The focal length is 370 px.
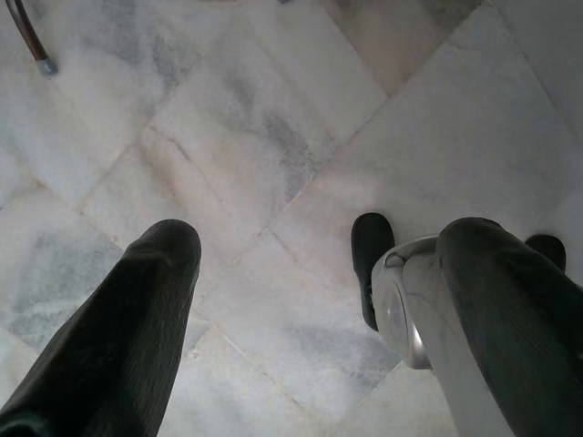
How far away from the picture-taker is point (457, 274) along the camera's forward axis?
93 mm

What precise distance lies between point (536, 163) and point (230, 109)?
49.7 centimetres

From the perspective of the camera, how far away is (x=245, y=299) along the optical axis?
623 mm

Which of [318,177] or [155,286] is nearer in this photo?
[155,286]

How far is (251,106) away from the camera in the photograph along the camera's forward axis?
2.009 ft

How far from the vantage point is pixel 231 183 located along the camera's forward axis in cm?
61.9

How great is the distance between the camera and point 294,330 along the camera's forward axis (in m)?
0.620

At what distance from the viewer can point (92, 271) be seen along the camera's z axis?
25.18 inches

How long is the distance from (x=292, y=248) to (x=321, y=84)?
270mm

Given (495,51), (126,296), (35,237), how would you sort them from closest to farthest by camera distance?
(126,296), (495,51), (35,237)

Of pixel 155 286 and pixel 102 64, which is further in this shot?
pixel 102 64

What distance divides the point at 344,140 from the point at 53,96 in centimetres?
50.0

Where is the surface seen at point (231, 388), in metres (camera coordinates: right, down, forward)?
(-0.108, 0.290, 0.630)

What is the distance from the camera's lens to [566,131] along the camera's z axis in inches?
22.93

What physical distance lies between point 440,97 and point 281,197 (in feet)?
0.979

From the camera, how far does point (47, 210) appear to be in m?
0.641

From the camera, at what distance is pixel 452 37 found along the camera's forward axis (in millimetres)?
589

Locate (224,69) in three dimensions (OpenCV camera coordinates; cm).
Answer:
(-11.7, -24.3, 61.3)

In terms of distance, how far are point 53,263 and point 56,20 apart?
41.4 cm

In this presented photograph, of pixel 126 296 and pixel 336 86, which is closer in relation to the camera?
pixel 126 296

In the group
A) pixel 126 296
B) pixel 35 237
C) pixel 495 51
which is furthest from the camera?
pixel 35 237

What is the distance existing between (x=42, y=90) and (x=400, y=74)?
1.972 feet

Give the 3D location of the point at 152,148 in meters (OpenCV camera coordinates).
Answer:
(-0.240, -0.115, 0.626)
